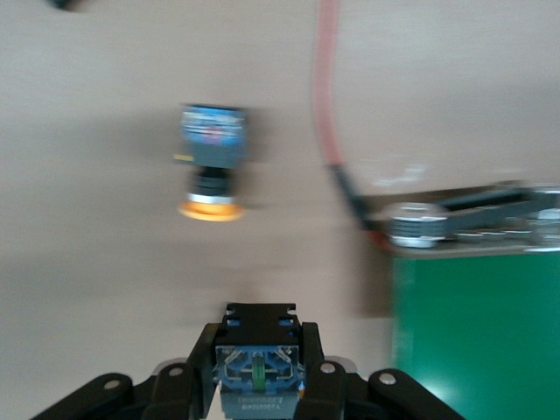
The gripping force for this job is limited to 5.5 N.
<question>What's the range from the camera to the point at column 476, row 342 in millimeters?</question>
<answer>~230 mm</answer>
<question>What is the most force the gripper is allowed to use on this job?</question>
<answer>The gripper may use at most 5.5 N.</answer>
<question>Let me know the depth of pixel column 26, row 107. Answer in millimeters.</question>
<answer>~242 mm</answer>
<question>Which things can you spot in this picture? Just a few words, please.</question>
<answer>Black gripper, two blue components, orange round cap, red cable, green box, metal clamp</answer>
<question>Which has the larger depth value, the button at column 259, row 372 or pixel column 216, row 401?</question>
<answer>pixel column 216, row 401</answer>
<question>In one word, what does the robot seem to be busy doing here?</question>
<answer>Sorting</answer>
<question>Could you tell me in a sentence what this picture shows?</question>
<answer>A black gripper holds a clear-and-blue component above a pale surface, where a blue part with an orange round cap lies near a green box with a metal clamp and a red cable.</answer>
